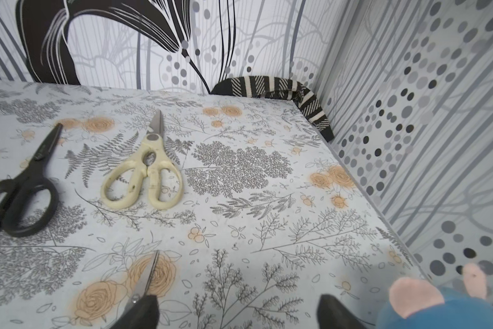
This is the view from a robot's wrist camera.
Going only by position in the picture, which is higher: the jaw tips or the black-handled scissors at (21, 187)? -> the black-handled scissors at (21, 187)
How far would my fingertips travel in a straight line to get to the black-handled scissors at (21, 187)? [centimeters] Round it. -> 25 cm
